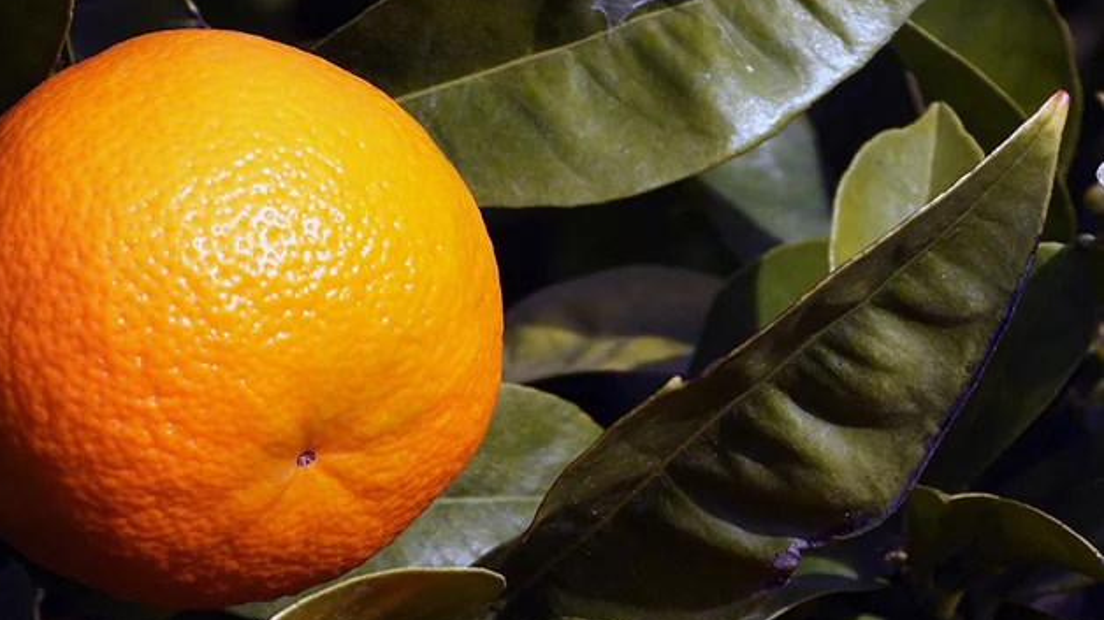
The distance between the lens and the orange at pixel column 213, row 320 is 309 millimetres.
